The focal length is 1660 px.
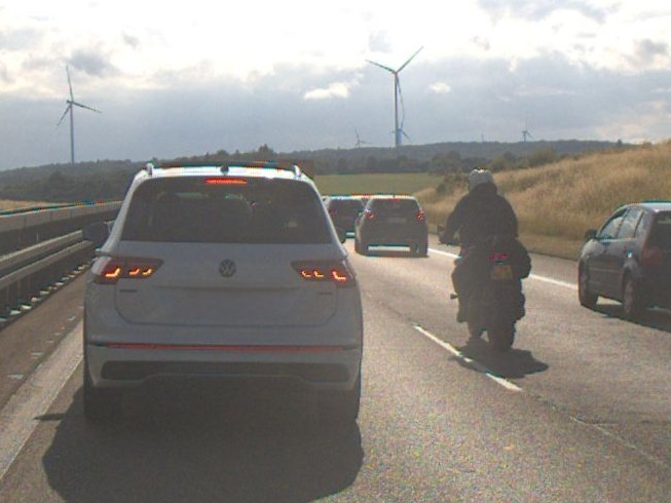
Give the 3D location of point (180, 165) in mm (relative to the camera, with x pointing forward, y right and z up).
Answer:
(10330, -971, 510)

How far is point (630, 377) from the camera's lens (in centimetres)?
1424

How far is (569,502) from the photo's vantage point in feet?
27.3

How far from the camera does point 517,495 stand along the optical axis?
8.54 metres

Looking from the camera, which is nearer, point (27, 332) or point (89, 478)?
point (89, 478)

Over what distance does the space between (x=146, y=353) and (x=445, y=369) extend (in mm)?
4860

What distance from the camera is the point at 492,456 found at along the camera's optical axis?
9944 mm

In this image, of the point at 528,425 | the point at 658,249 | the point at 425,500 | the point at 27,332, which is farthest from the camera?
the point at 658,249

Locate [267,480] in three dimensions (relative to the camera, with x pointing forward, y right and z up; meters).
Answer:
(9.73, -0.40, -1.28)

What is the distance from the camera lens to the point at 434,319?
1994 cm

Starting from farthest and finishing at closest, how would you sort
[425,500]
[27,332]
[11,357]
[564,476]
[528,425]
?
[27,332], [11,357], [528,425], [564,476], [425,500]

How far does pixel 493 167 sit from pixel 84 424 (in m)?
6.58

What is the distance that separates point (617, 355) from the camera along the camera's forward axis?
1623 cm

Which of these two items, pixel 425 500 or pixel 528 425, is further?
pixel 528 425

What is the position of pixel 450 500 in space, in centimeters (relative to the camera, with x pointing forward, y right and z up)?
(833, 57, -118)

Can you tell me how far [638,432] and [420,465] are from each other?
81.3 inches

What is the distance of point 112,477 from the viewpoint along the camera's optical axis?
29.1ft

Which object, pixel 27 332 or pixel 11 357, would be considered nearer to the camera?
pixel 11 357

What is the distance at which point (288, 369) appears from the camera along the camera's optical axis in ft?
33.0

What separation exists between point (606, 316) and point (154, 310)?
39.1 ft

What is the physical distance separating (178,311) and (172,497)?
206 cm

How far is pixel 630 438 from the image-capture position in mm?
10591

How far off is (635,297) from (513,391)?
8.63m
